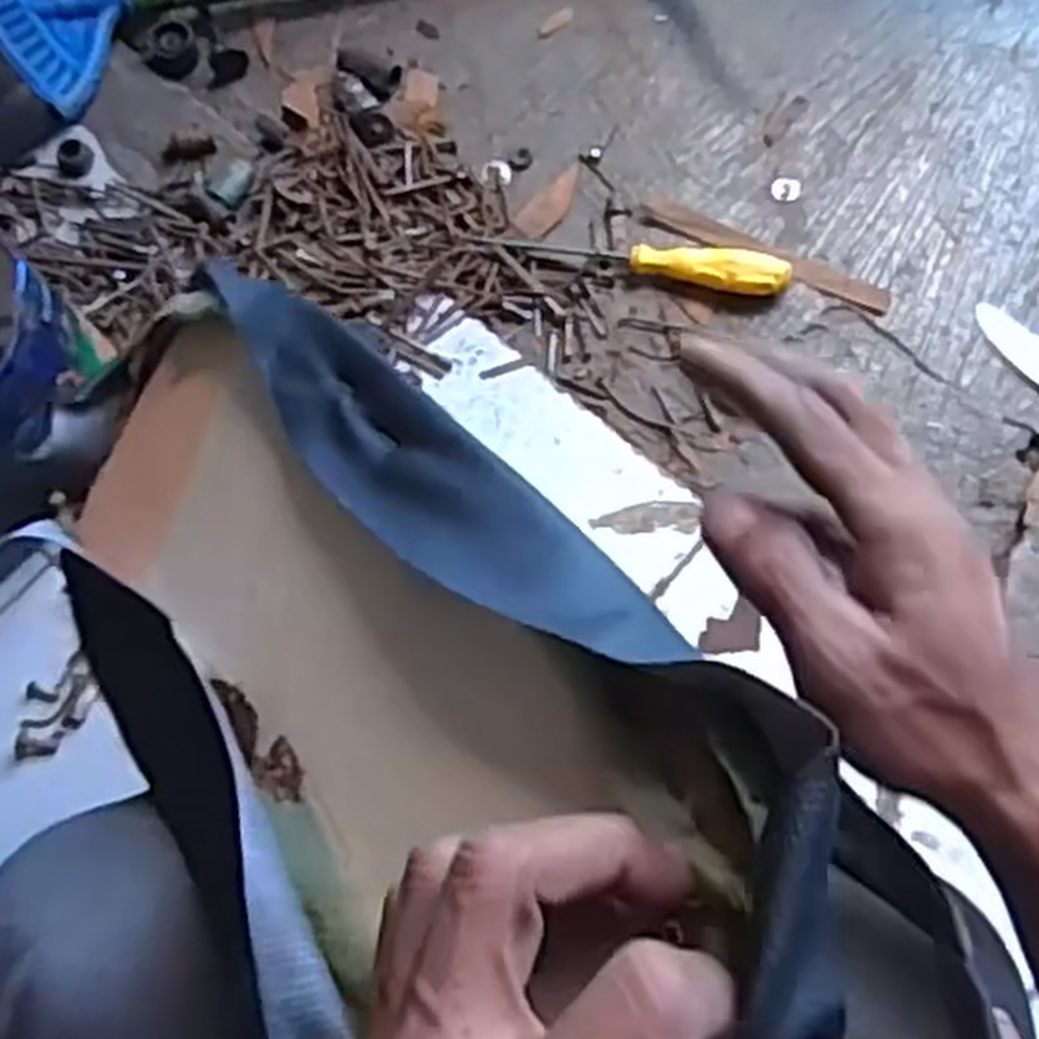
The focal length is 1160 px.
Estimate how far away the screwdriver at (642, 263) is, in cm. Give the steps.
Edges: (487, 243), (791, 286)
Actual size parallel to the image plane ≈ 21.2 cm
Size in the image = sqrt((791 - 487)^2 + (286 - 243)^2) = 307 px
Distance = focal length * actual size / size in the image = 1160 * 21.2 / 307 = 80.1 cm
